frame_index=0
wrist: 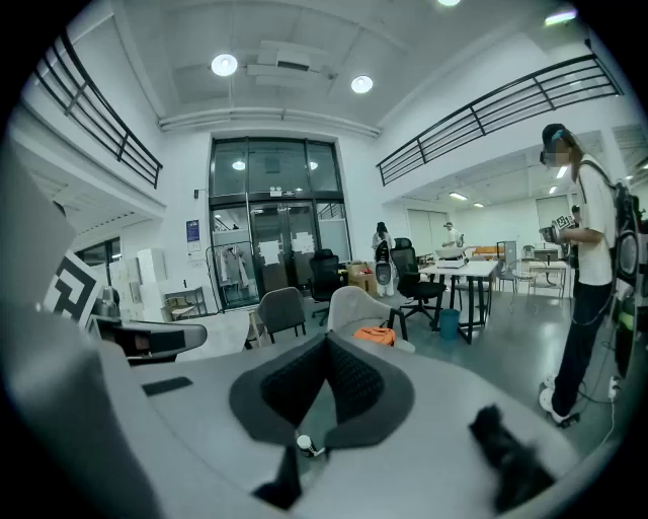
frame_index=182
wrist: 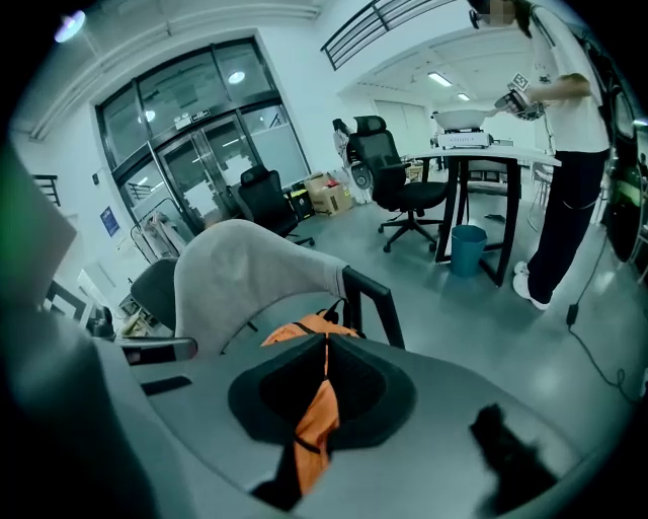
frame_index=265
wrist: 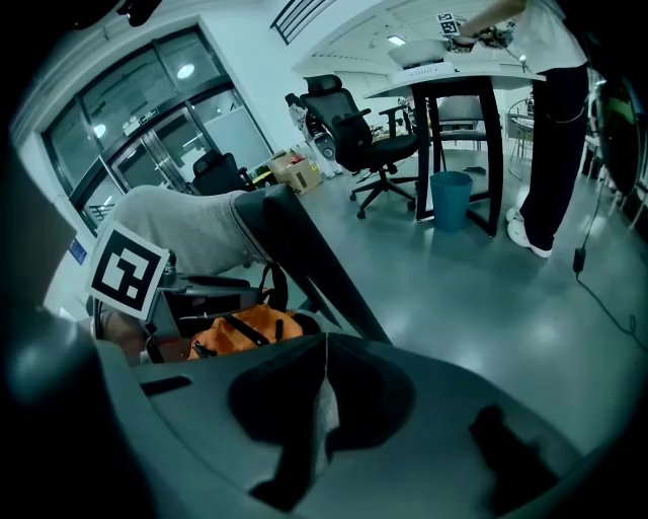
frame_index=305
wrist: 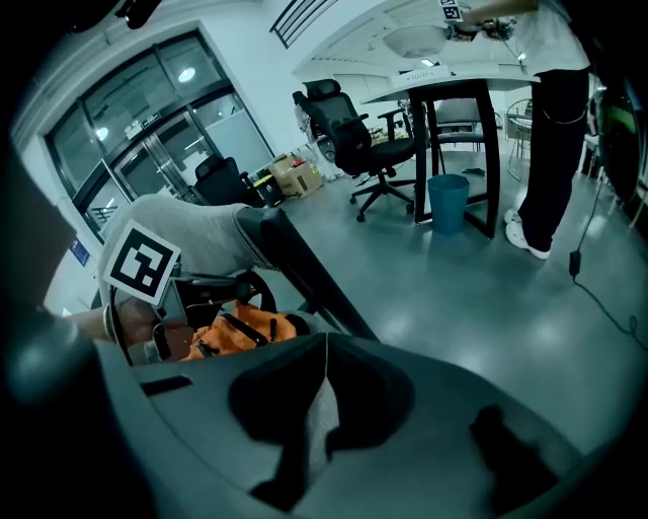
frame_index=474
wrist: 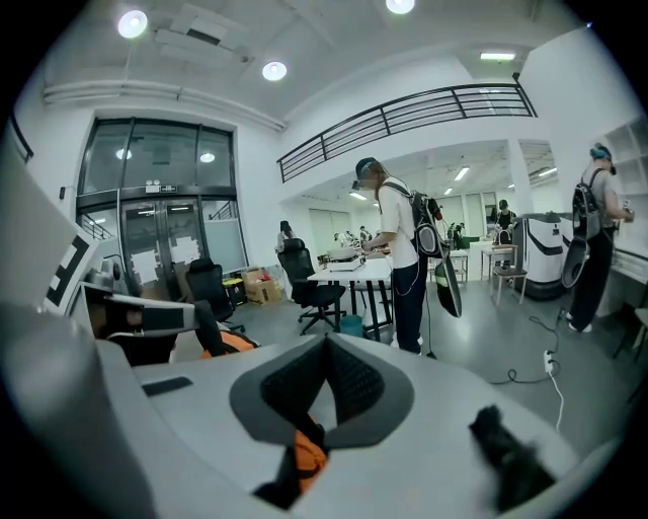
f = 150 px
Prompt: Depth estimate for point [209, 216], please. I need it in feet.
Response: 9.5

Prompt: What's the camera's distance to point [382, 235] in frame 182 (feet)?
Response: 5.2

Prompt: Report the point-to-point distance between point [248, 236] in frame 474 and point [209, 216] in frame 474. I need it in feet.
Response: 3.3

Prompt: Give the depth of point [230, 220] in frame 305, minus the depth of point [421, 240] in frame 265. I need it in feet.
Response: -2.0

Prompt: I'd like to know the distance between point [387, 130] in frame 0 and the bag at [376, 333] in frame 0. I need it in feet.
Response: 18.0

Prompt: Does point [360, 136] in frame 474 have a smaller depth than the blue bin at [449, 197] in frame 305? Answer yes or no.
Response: no

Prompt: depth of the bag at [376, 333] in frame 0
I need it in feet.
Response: 3.1

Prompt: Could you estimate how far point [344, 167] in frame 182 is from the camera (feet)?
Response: 8.3

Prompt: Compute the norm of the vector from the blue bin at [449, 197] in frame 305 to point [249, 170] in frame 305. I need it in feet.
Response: 10.4

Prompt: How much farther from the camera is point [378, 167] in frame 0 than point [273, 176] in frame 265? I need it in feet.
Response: 6.1

